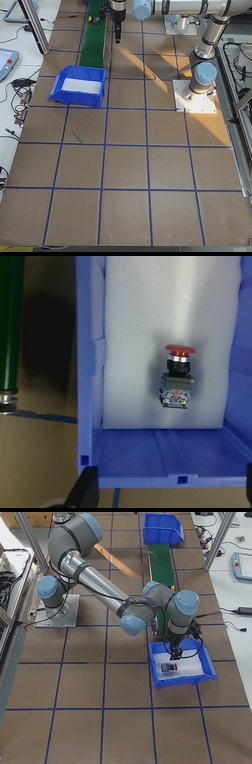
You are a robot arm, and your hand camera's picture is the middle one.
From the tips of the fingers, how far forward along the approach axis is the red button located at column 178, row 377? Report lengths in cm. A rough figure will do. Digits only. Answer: 14
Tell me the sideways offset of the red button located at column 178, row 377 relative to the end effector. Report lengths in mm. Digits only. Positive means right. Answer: 19
